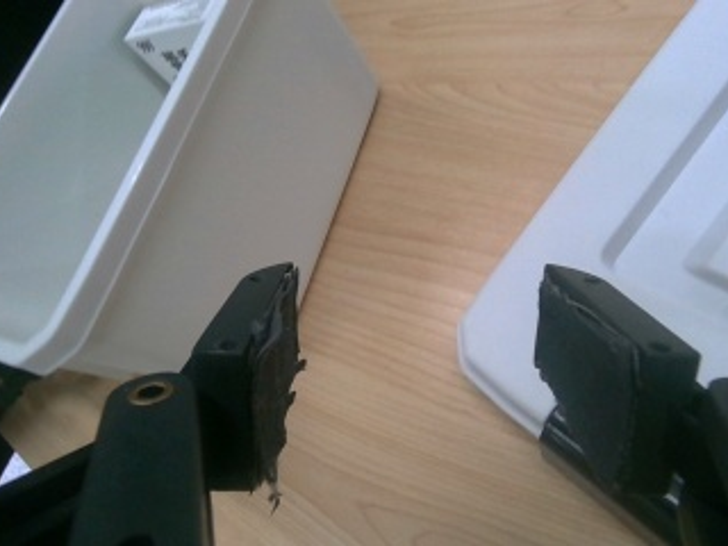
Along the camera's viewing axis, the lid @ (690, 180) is 7in out.
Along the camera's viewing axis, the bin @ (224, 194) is 9in out.
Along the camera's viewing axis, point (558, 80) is 10in out.
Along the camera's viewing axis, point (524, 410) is 7in out.
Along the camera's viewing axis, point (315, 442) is 10in out.
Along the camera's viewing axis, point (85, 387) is 14in out.
